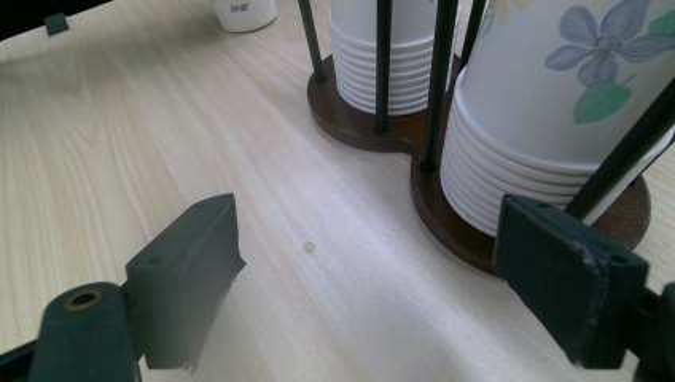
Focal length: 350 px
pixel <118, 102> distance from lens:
270 mm.
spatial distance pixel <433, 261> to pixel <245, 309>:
90 mm.
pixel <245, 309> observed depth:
159 mm.
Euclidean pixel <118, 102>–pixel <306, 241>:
205 mm.
